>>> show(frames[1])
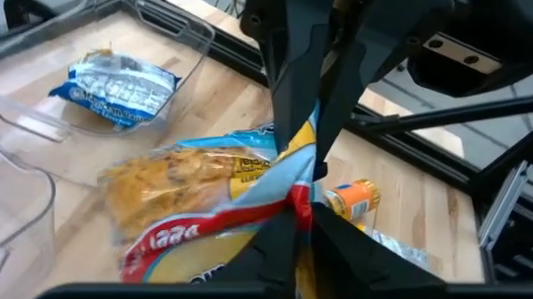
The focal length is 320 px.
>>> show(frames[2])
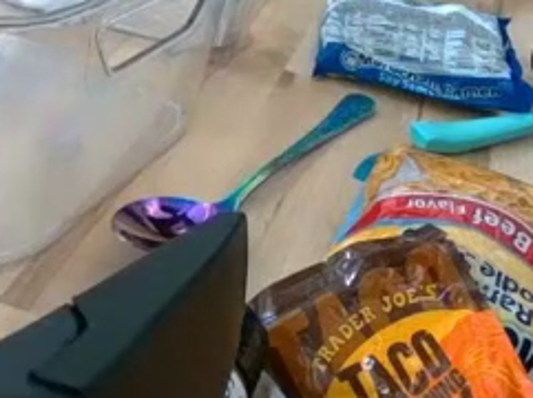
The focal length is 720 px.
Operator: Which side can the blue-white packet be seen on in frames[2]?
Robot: right
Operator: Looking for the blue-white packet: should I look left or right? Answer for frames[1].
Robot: left
